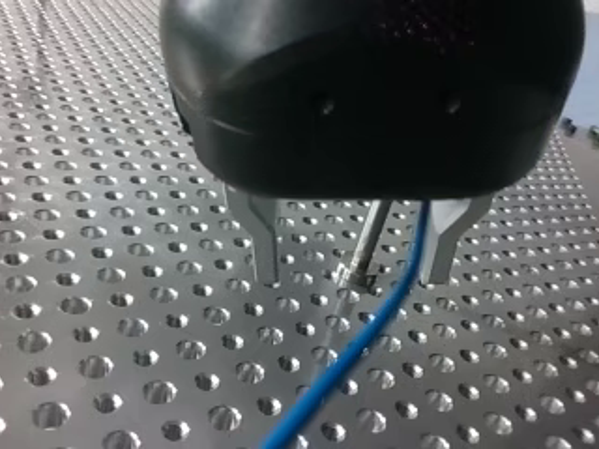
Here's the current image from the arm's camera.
Question: depth of the thin metal post @ x=371, y=232
Report lengths in mm. Roughly is fine. Don't use digits.
Answer: two hundred twenty-nine millimetres

Question: Pick the nearer of the surface at x=350, y=259 and the surface at x=19, y=425.
Answer: the surface at x=19, y=425

Question: Give me the depth of the surface at x=85, y=279. Report lengths in mm. Roughly is fine. Don't use digits.
Answer: one hundred ninety-five millimetres

